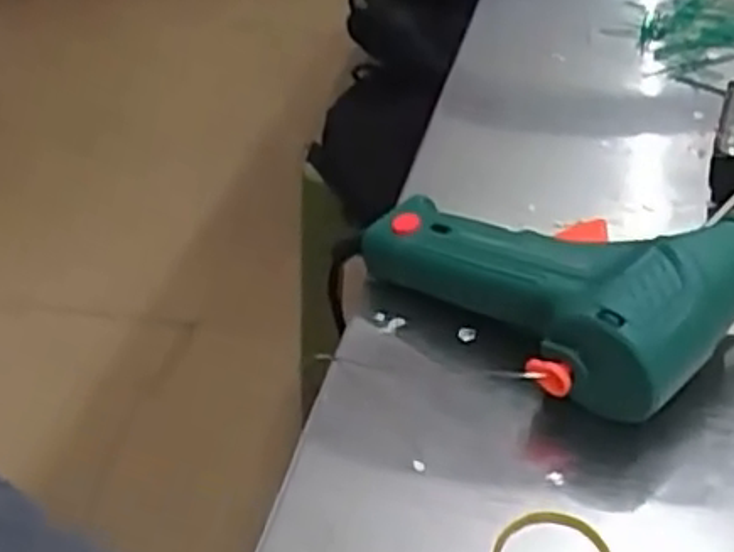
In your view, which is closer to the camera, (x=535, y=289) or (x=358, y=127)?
(x=535, y=289)

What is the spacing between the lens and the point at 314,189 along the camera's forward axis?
0.990m

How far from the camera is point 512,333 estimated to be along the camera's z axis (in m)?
0.366

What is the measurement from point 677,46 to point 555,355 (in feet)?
1.036

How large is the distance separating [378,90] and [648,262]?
66.9 cm

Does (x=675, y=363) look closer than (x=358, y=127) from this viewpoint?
Yes

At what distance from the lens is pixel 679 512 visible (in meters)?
0.521

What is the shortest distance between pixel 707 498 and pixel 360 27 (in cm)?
60.4

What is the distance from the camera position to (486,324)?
371mm

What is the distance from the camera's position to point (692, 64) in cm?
53.8

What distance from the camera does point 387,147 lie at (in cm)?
96.9

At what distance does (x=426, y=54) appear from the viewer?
922 mm

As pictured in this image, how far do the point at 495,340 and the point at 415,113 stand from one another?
0.607 meters

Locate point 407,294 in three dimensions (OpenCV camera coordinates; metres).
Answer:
(0.017, 0.008, 0.395)

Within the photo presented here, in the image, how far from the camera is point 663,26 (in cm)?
57.2

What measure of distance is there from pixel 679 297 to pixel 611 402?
0.041 meters

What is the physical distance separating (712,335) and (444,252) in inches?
4.19

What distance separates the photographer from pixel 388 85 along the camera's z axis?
3.134ft

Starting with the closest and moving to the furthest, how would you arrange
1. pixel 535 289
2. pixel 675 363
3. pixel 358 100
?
pixel 675 363
pixel 535 289
pixel 358 100

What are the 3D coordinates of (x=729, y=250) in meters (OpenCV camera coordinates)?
(0.126, -0.009, 0.329)

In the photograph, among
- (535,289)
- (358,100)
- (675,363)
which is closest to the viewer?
(675,363)

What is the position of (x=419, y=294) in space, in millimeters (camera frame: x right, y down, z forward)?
(22, 7, 390)
